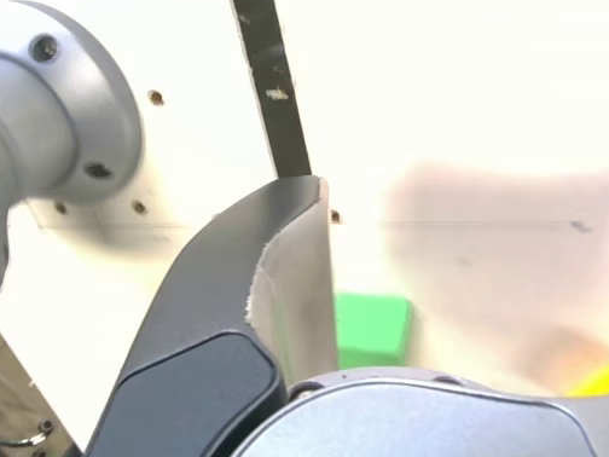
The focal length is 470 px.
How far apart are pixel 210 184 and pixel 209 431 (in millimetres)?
196

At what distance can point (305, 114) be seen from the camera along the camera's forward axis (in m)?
0.211

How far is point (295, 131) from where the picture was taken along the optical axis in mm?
217

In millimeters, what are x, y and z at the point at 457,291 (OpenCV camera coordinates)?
(78, 32, 237)

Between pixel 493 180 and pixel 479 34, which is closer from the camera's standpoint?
pixel 479 34

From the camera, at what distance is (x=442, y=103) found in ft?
0.624

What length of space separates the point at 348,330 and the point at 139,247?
14.0cm

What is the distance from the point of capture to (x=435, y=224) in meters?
0.221

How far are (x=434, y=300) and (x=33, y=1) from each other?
0.795 feet

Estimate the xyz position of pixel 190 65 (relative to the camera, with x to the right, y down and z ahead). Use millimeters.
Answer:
(-52, -74, 216)

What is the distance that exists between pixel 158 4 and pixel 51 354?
308 mm

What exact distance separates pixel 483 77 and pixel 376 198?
72 millimetres

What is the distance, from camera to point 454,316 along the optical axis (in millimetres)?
246

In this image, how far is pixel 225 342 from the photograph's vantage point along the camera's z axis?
7.3 cm

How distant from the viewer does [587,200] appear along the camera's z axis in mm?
192

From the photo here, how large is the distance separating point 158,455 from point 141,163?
21.5 cm

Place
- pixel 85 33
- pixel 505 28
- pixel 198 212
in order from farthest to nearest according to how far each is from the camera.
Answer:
1. pixel 198 212
2. pixel 85 33
3. pixel 505 28

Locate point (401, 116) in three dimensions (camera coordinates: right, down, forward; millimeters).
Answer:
(41, -47, 198)

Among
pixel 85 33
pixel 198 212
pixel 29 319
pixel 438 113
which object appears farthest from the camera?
pixel 29 319

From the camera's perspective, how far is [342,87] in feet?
0.655

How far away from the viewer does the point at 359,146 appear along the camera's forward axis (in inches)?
8.33

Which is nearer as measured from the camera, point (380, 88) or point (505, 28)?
point (505, 28)

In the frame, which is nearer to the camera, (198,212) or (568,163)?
(568,163)
